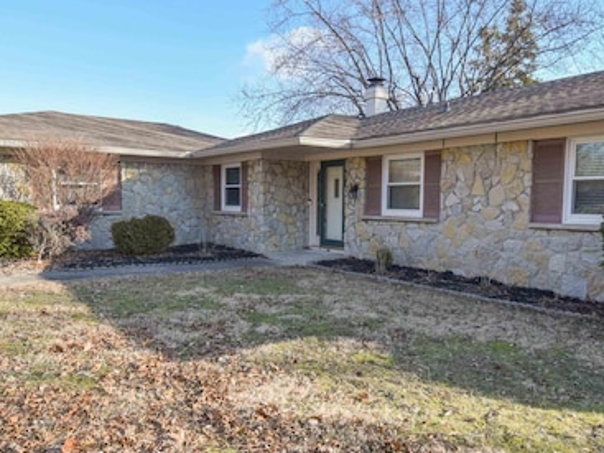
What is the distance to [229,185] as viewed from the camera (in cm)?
1370

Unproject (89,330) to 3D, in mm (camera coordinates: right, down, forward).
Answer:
(-2275, 1109, 5495)

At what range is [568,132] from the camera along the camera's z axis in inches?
285

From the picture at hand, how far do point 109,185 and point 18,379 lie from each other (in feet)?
25.3

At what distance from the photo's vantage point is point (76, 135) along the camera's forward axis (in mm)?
12790

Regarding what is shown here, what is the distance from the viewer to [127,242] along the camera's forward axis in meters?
11.4

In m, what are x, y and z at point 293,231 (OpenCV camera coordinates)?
(-0.21, 0.12, 12.86)

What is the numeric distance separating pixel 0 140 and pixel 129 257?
376cm

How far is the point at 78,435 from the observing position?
3.11m

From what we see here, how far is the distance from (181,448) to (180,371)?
1.36m

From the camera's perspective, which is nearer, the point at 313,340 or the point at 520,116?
the point at 313,340

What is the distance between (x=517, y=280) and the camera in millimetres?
7998

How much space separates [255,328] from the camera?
564cm

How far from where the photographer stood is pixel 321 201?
12.6m

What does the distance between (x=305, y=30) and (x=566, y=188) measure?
56.3 feet

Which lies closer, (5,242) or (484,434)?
(484,434)

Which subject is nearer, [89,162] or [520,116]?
[520,116]

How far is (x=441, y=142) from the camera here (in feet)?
29.4

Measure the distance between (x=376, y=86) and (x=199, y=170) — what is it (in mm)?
5427

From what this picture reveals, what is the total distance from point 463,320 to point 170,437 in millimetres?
4057

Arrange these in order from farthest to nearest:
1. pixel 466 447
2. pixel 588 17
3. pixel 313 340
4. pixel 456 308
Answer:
pixel 588 17 → pixel 456 308 → pixel 313 340 → pixel 466 447

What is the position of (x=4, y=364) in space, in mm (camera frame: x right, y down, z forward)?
(-2544, 1179, 4383)

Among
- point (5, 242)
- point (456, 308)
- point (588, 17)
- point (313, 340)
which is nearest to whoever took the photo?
point (313, 340)
